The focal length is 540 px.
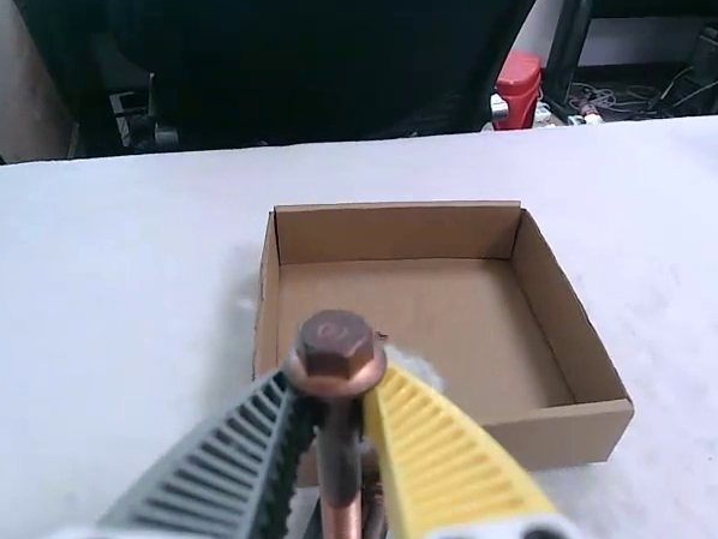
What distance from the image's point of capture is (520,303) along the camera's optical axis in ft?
1.096

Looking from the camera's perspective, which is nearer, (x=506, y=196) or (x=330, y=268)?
(x=330, y=268)

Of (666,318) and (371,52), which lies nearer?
(666,318)

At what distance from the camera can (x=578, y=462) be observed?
0.826 feet

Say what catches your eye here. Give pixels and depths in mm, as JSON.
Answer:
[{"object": "cardboard box", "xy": [333, 231], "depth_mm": 341}, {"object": "copper bolt", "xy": [337, 371], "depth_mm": 112}]

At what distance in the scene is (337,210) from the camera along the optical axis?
33.2 centimetres

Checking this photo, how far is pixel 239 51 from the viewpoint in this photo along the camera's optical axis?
0.618m

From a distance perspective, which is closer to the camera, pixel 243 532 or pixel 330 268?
pixel 243 532

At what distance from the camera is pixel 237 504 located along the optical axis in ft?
0.276

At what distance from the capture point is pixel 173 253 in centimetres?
36.6

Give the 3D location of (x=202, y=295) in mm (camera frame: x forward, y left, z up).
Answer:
(337, 97, -16)

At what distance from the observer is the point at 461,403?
0.918ft

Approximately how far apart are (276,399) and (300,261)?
0.247 m

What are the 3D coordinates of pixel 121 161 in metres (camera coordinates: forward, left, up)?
(0.456, 0.200, 0.091)

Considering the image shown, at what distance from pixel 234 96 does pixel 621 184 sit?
17.92 inches

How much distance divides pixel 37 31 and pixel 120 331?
144.8 cm

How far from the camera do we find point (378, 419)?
0.107m
